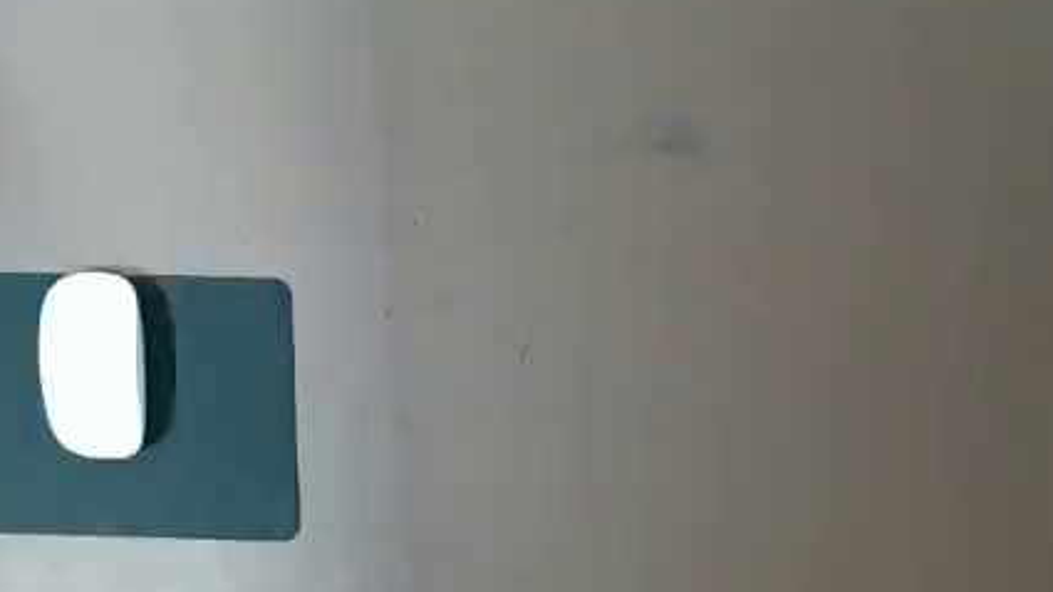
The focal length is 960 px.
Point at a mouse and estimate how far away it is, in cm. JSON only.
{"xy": [97, 362], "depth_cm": 57.2}
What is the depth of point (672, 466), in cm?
58.7
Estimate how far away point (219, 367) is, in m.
0.59
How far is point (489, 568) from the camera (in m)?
0.60
